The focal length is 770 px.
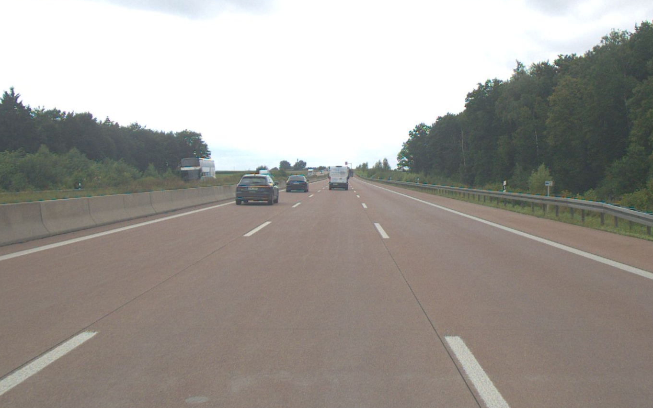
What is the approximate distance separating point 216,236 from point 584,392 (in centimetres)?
1468

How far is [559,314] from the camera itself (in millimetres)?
8602

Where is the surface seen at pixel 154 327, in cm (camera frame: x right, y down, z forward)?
(-171, 117, 796)

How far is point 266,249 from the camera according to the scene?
16263mm

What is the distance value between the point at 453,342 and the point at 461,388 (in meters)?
1.53

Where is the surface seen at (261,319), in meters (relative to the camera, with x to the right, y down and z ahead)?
(-0.69, 1.18, 8.44)

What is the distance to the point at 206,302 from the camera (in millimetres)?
9494

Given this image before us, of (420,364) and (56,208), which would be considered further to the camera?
(56,208)

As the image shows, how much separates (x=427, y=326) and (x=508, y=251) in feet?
28.1

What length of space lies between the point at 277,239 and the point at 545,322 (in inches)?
428

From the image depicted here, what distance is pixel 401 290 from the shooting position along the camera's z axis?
10.5 m

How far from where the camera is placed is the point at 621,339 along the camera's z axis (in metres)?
7.30

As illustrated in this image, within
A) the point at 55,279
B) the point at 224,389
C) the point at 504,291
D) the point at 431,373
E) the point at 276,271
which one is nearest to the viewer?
the point at 224,389

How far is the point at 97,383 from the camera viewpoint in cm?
593

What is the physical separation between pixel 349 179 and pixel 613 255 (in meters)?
65.1

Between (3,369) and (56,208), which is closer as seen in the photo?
(3,369)

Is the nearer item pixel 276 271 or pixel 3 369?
pixel 3 369

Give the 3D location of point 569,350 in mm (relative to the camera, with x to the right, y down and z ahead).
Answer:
(2172, 1254, 6834)

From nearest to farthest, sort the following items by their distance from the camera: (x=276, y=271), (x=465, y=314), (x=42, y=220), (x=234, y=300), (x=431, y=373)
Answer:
1. (x=431, y=373)
2. (x=465, y=314)
3. (x=234, y=300)
4. (x=276, y=271)
5. (x=42, y=220)

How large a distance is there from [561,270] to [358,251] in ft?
15.0

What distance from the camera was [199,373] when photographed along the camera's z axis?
6176mm

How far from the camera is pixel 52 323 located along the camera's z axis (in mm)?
8256

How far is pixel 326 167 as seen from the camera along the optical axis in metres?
80.0
